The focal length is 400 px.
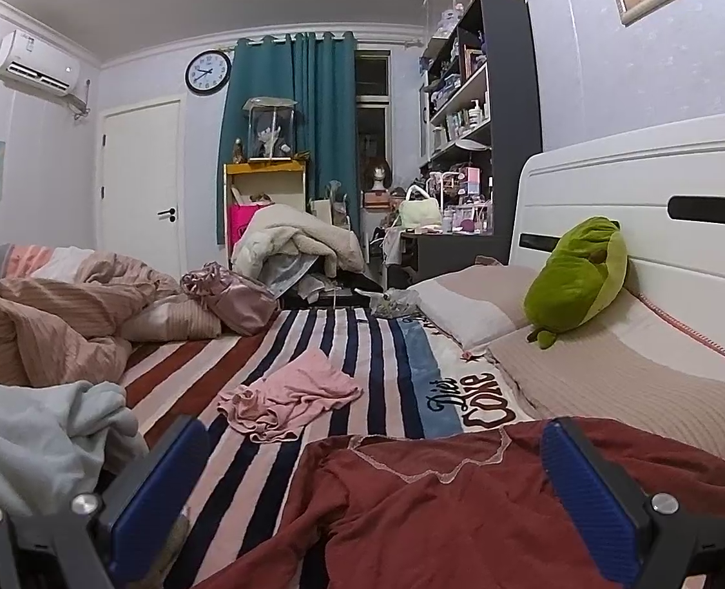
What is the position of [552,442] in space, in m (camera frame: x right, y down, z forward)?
(0.055, 0.043, 0.099)

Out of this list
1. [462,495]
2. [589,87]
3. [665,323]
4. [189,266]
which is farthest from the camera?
[189,266]

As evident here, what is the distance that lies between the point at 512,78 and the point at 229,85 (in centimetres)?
234.0

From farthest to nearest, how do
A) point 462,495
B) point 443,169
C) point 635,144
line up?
point 443,169, point 635,144, point 462,495

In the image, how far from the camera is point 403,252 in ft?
6.46

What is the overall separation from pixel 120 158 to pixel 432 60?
8.982ft

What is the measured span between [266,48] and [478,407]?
10.687ft

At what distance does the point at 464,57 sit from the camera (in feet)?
5.96

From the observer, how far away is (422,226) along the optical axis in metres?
2.04

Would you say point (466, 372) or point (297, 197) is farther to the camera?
point (297, 197)

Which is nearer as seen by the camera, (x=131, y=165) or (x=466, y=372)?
(x=466, y=372)

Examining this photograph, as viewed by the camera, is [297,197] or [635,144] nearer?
[635,144]

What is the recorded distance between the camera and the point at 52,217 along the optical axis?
237.8 cm

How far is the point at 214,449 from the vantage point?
0.56 meters

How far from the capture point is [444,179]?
2343 millimetres

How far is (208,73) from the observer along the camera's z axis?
2850mm

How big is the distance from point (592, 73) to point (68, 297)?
172.5 centimetres

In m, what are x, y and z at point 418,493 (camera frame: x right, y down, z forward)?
(0.067, 0.243, 0.437)

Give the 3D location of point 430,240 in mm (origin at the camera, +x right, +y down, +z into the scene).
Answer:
(283, -225, 1619)

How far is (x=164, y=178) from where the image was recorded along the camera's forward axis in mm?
2988

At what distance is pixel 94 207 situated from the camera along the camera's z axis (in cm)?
297.5

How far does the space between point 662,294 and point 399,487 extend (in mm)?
743

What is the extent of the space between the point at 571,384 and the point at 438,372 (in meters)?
0.34
